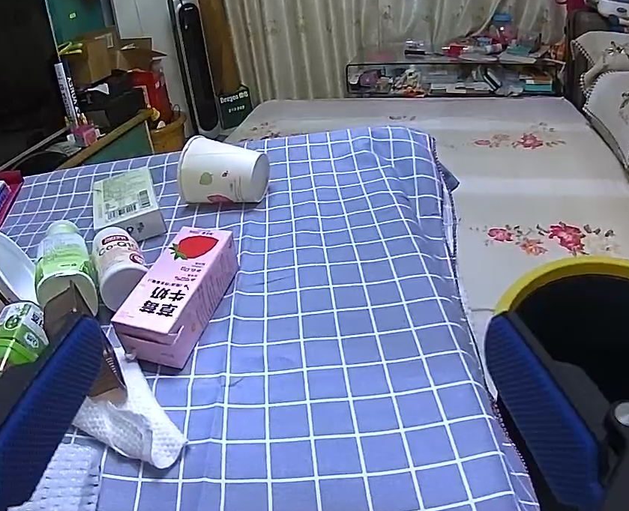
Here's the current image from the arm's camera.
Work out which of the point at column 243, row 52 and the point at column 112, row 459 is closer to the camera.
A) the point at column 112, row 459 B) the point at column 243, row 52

A)

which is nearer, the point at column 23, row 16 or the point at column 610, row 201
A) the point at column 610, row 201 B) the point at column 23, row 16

A)

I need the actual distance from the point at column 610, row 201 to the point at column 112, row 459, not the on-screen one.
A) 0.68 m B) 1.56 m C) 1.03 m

B)

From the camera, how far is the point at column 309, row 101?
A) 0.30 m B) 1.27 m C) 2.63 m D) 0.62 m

C)

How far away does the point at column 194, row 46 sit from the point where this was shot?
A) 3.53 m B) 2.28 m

B)

